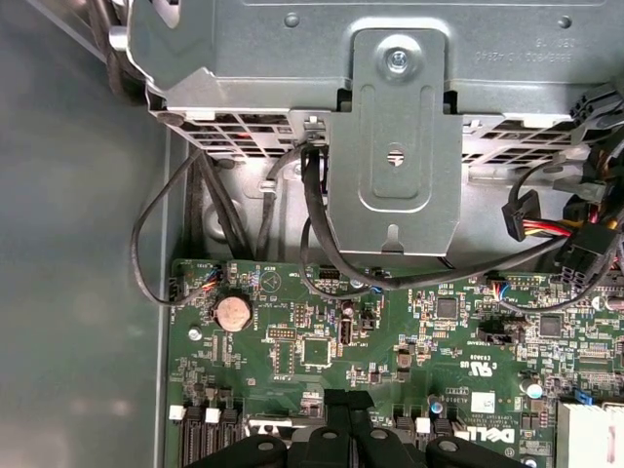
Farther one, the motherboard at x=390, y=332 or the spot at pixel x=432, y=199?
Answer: The motherboard at x=390, y=332
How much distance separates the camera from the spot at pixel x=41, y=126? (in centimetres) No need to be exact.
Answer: Roughly 13 centimetres
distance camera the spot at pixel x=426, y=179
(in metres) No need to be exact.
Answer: Roughly 0.14 metres
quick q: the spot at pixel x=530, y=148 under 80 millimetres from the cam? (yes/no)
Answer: No
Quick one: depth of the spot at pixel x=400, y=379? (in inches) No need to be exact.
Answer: Roughly 9 inches
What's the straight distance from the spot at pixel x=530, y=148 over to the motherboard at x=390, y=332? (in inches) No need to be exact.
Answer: Roughly 5 inches
